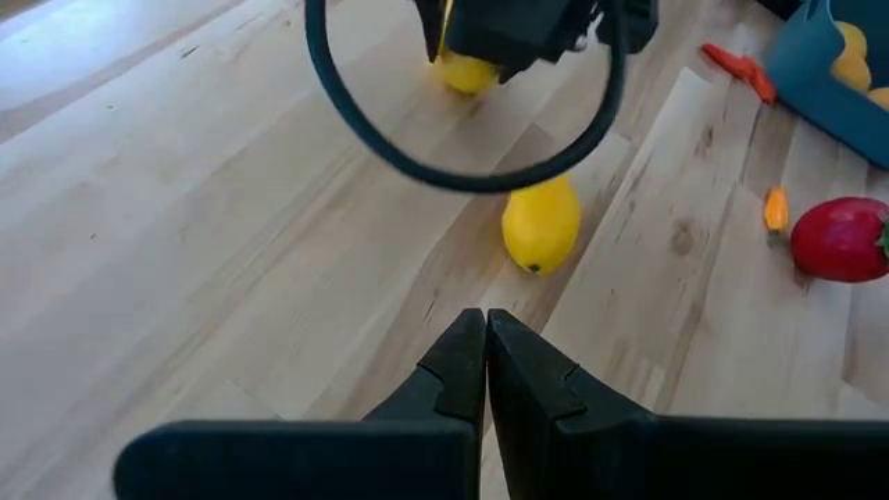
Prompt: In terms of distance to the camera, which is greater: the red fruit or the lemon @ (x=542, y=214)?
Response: the red fruit

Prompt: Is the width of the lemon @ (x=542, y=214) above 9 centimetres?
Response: no

